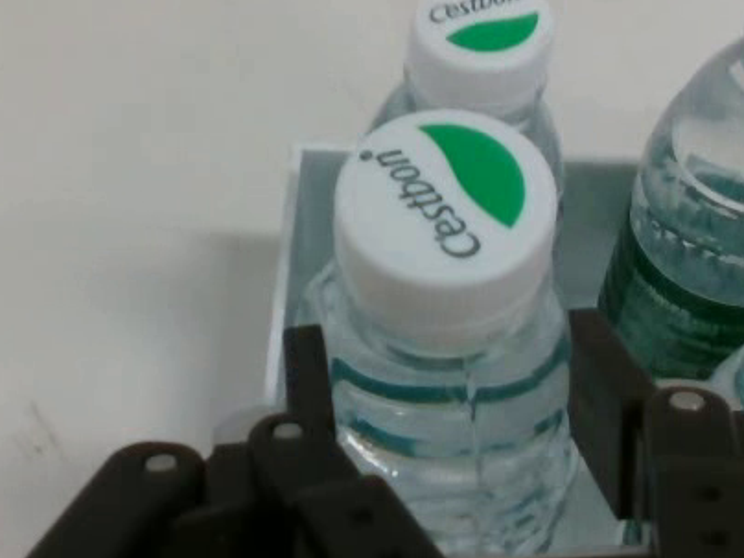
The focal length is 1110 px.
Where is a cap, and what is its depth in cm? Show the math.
Location: (483, 24)
Opposite edges: (411, 34), (548, 47)
Size in the image = sqrt((548 - 411)^2 + (47 - 34)^2) = 138 px
Real size: about 3.0 cm
Depth = focal length * real size / size in the image = 1110 * 3.0 / 138 = 24.1 cm
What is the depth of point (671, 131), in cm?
29.1
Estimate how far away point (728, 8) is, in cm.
50.2
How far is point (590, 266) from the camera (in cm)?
39.5
